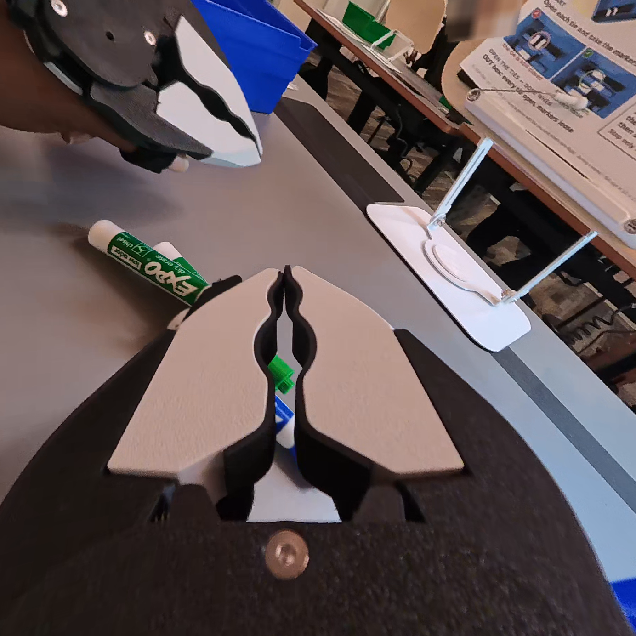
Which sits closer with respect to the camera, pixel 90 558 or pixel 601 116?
pixel 90 558

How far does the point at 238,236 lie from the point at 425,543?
0.28m

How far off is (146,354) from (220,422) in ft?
0.09

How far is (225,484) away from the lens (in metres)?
0.07

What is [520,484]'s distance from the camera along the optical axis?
0.07m

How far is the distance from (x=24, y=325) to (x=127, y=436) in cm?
14.9

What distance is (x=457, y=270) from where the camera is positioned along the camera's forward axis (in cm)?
46.9

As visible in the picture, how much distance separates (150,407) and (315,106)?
68.2cm

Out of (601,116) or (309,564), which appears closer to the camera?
(309,564)

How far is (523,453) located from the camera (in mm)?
72

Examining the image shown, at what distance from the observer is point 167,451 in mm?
66

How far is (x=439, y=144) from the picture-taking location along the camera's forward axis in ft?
6.05

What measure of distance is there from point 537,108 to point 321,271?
0.847 ft

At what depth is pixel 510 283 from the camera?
2069mm

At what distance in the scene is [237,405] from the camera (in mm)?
76

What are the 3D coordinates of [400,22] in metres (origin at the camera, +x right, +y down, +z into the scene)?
(0.415, -1.522, 1.846)

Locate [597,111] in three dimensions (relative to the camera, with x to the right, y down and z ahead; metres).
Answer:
(0.242, -0.182, 0.335)

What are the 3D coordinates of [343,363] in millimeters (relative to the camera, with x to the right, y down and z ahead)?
(5, 10, 87)

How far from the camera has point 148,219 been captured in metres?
0.26

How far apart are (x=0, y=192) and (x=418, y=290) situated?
0.36 meters
